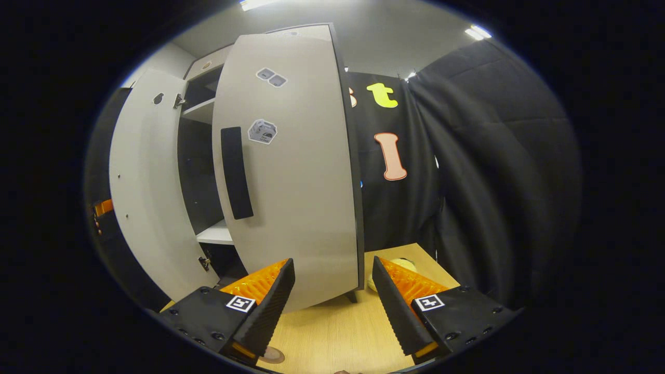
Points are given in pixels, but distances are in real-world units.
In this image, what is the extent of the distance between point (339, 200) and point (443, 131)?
33.98 inches

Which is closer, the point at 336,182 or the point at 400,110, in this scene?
the point at 336,182

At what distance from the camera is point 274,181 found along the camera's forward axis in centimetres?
26.7

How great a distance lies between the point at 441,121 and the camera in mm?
742

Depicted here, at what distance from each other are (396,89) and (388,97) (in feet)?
0.548

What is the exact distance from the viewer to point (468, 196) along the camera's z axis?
24.48 inches

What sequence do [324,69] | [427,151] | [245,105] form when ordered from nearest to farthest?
[245,105]
[324,69]
[427,151]

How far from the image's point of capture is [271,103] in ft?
0.788

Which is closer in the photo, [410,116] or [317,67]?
[317,67]

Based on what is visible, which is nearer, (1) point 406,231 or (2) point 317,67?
(2) point 317,67

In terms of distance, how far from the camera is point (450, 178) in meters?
0.754

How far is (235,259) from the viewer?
24.39 inches

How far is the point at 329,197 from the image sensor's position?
315mm

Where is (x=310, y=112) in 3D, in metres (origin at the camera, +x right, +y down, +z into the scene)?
(-0.043, -0.165, 0.274)

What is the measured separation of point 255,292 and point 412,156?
101.4 centimetres

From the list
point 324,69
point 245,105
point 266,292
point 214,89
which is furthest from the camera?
point 214,89

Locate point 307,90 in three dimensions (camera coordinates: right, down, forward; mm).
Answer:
(-50, -219, 263)

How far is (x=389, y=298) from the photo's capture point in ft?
0.277

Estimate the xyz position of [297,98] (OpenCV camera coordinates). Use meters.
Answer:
(-0.066, -0.195, 0.259)

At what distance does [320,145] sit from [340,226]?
0.186 m

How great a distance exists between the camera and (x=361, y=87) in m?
0.934

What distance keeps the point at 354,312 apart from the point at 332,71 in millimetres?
765

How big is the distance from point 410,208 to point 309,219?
759 mm
